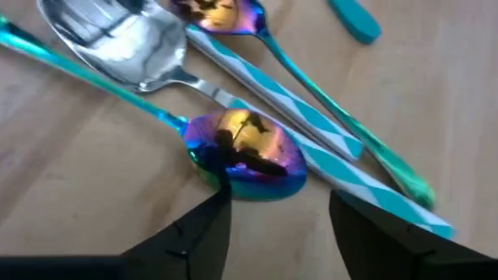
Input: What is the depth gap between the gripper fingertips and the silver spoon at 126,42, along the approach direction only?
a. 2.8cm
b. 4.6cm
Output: a
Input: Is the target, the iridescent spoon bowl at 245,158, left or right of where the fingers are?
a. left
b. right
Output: a
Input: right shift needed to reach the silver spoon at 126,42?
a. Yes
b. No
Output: b
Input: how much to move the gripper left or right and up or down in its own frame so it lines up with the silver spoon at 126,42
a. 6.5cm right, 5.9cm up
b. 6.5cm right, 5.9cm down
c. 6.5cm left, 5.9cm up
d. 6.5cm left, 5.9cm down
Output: c
